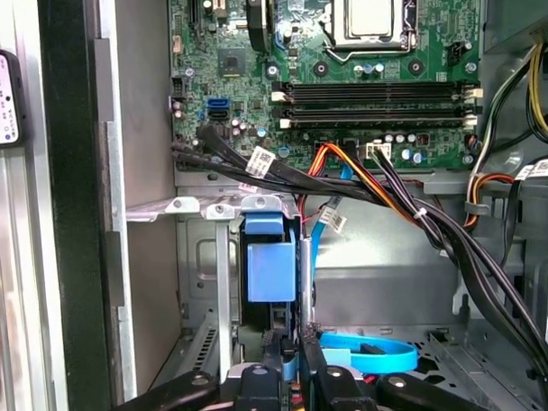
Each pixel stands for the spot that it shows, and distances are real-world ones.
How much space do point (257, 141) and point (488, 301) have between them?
0.192 meters

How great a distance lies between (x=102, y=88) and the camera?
0.452 feet

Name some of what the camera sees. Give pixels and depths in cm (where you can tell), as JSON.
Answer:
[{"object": "cables", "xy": [378, 190]}, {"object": "blue-railed disk", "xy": [271, 269], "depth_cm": 15.8}]

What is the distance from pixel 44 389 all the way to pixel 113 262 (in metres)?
0.286

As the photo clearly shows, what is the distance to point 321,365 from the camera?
118mm

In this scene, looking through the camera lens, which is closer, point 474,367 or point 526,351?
point 526,351

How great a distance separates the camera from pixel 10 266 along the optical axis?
12.63 inches

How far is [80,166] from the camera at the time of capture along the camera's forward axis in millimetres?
136

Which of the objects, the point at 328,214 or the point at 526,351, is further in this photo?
the point at 328,214

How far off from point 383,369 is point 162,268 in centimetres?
17.3

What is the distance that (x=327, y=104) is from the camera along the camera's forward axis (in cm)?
27.9

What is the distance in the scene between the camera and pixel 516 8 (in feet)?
0.838

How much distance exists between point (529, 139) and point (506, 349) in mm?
169

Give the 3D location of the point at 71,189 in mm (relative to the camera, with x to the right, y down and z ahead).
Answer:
(-78, -6, 136)

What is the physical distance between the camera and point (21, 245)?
31.9 centimetres

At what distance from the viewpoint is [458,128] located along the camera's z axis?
11.41 inches

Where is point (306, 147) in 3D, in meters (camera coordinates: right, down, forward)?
(0.026, -0.047, 0.289)

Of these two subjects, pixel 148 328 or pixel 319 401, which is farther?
pixel 148 328
